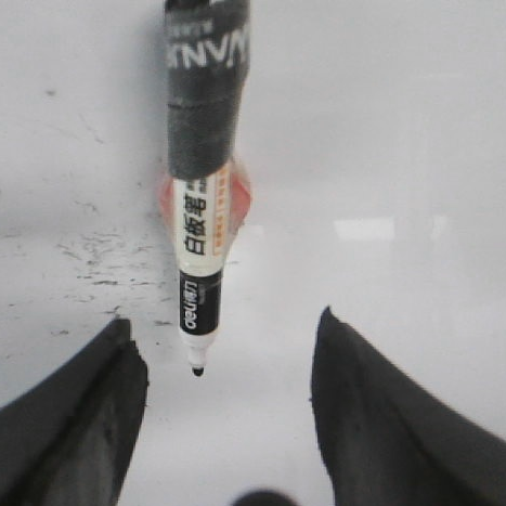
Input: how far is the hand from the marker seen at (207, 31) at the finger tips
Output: 78 millimetres
